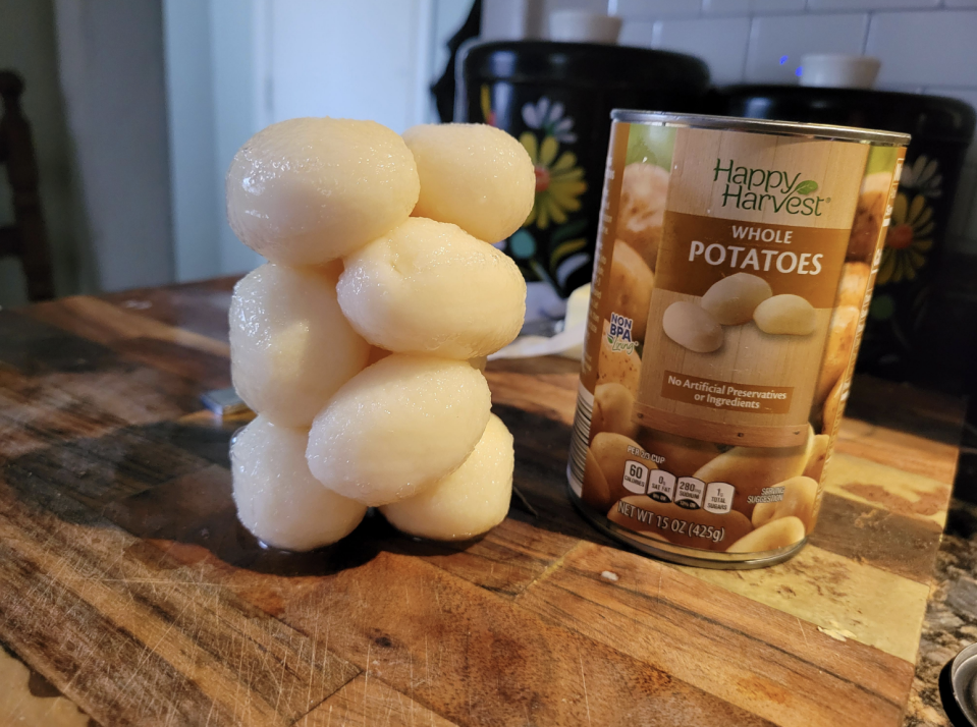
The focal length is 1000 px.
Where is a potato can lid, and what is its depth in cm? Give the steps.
Position in the image: (763, 127)
Opposite edges: (610, 113), (908, 140)
Size in pixels = √((908 - 610)² + (140 - 113)²) = 299 px
Real size ≈ 7.7 cm
Depth = focal length × real size / size in pixels = 1000 × 7.7 / 299 = 25.8 cm
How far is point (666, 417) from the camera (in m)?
0.279
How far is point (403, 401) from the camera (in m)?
0.249
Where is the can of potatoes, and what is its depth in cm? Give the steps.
Position in the image: (726, 330)
Opposite edges: (673, 558), (771, 122)
Size in pixels = √((771 - 673)² + (558 - 122)²) = 447 px
Real size ≈ 12.2 cm
Depth = focal length × real size / size in pixels = 1000 × 12.2 / 447 = 27.3 cm
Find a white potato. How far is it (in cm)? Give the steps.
Position in the image: (320, 187)
Opposite edges: (228, 206), (416, 169)
Size in pixels = √((416 - 228)² + (206 - 169)²) = 192 px
Real size ≈ 4.6 cm
Depth = focal length × real size / size in pixels = 1000 × 4.6 / 192 = 24.0 cm
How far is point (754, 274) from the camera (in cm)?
26.3
